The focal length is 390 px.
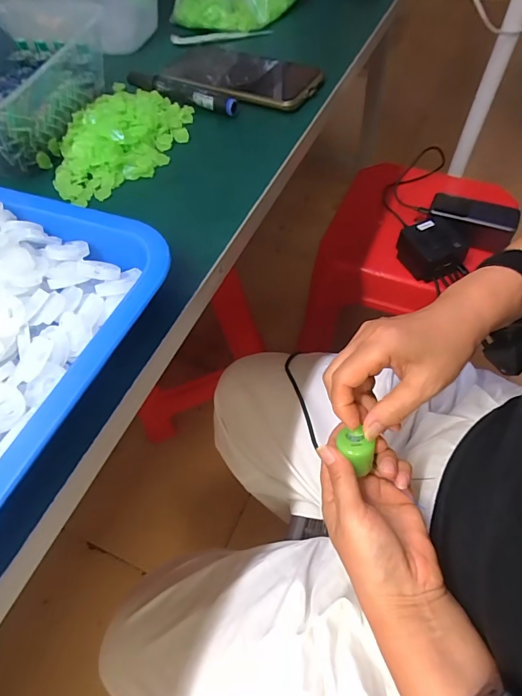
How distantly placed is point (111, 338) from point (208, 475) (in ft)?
2.600

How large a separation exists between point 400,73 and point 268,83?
1.163 metres

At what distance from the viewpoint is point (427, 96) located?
1637 millimetres

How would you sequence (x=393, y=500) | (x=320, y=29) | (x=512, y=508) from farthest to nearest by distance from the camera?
(x=320, y=29)
(x=393, y=500)
(x=512, y=508)

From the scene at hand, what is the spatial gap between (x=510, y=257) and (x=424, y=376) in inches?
5.23

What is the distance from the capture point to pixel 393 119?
160.7cm

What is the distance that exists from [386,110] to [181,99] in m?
1.448

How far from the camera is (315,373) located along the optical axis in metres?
0.498

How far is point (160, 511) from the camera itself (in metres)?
0.907

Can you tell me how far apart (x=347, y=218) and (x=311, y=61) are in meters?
0.235

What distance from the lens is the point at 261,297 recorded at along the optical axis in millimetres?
1233

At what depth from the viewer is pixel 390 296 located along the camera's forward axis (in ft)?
2.083

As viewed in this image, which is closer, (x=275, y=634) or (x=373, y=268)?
(x=275, y=634)

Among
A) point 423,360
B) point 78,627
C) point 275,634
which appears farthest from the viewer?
point 78,627

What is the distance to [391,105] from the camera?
1568 millimetres

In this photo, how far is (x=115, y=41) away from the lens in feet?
1.579

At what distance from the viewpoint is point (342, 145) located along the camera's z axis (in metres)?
1.456

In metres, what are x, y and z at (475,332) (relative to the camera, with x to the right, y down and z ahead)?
(0.159, -0.011, 0.284)

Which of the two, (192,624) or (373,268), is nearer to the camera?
(192,624)

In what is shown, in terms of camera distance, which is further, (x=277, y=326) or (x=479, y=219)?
(x=277, y=326)

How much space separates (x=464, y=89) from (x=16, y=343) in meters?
2.068

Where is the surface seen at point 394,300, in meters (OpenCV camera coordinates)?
(0.220, -0.075, 0.637)

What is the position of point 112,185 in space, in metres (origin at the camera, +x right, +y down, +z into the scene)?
(-0.126, -0.139, 0.355)
